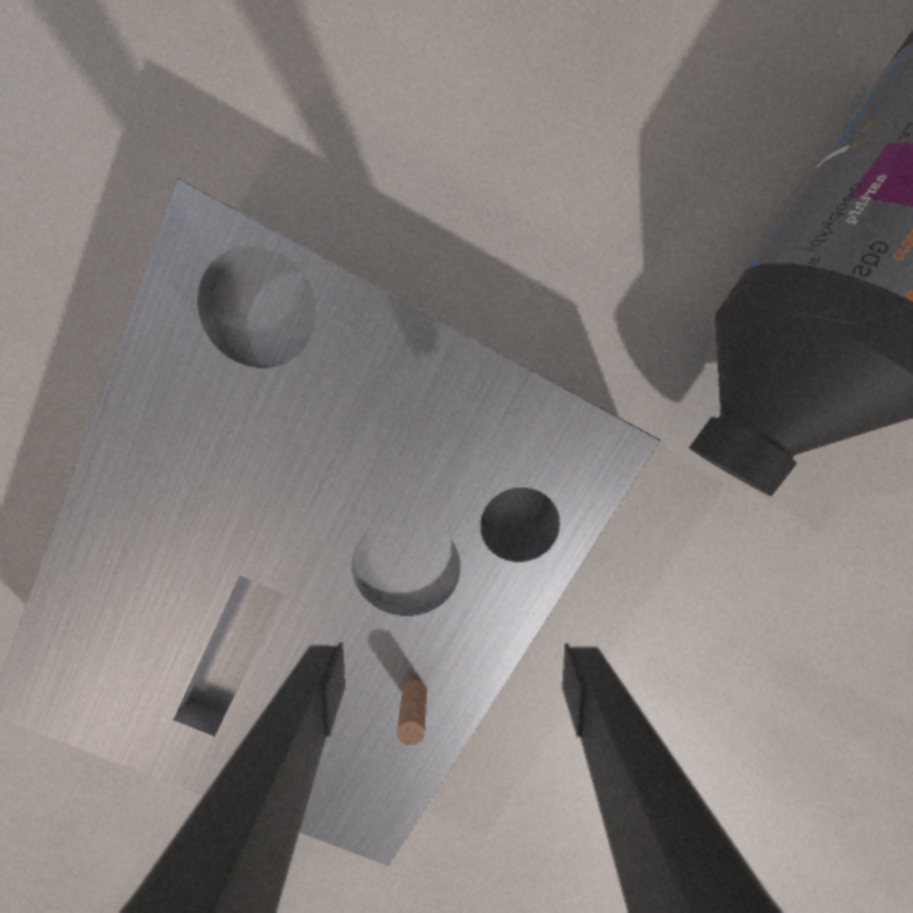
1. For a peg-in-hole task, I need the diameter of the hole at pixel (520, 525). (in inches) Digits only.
1
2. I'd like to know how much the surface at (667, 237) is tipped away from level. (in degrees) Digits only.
0
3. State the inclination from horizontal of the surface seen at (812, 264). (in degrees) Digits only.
59
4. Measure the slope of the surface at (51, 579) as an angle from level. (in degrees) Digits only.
0
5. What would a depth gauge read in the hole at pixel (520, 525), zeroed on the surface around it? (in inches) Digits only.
1
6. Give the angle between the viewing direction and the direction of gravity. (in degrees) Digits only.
14
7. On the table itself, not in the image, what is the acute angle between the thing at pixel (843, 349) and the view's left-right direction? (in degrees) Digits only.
59
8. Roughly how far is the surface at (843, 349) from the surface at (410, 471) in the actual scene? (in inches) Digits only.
5
